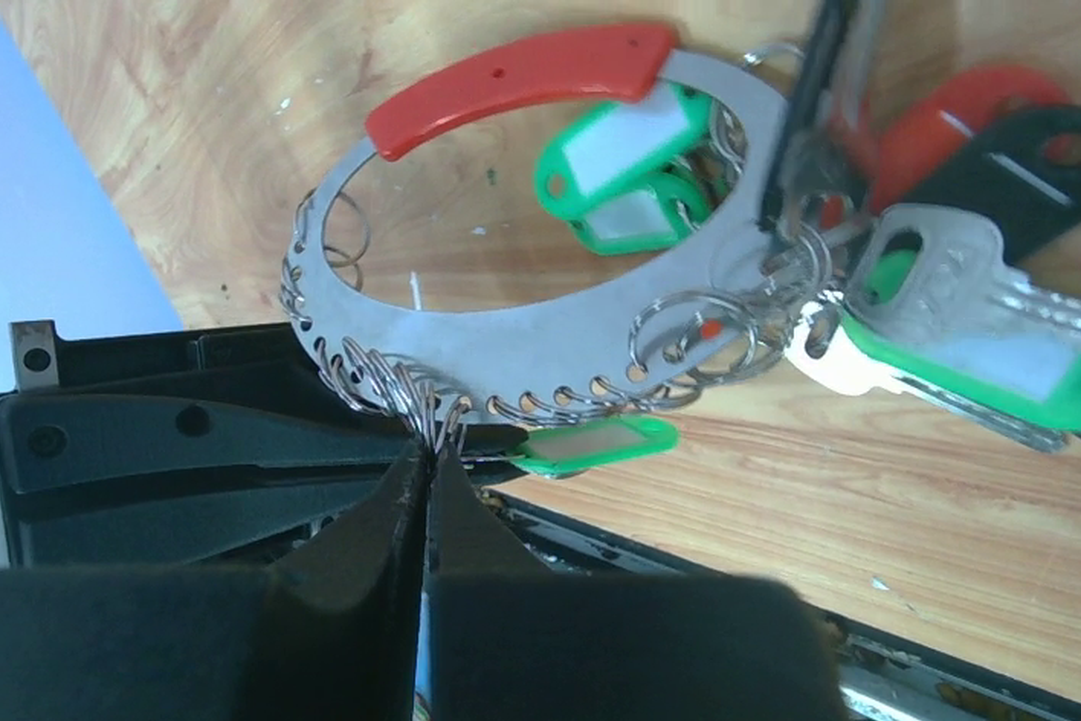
How much jaw opening does the green tag at [628, 138] require (centimetres)? Answer in JSON. -> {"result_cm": 2.1}
From the image, estimate how long the green tag at [628, 138] really is. [centimetres] Answer in JSON. -> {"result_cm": 4.6}
which one closer to camera, the green tag at [628, 138] or the key at [961, 294]? Answer in JSON. -> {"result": "key"}
